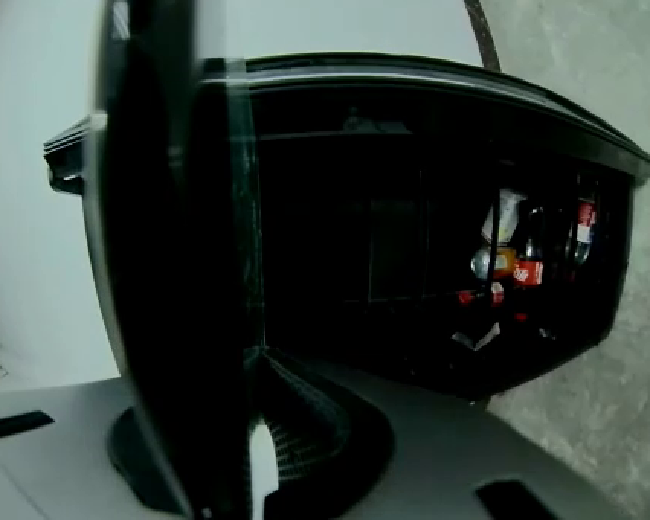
[INFO] measured depth of the spot at (460,298): 498 mm
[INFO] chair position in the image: can't see any chair
[INFO] the spot at (336,25) depth value: 366 mm
[INFO] distance camera to the fridge at (415,235): 548 mm
